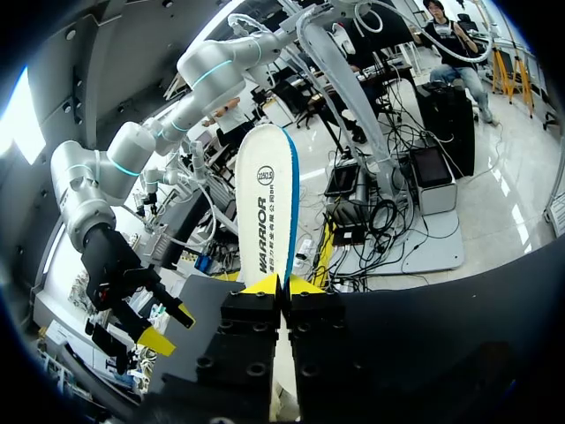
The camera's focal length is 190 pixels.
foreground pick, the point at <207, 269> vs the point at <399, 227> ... point at <399, 227>
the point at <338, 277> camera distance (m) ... 0.99
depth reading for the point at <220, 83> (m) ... 0.34
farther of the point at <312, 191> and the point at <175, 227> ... point at <312, 191>
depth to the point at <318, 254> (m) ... 1.25
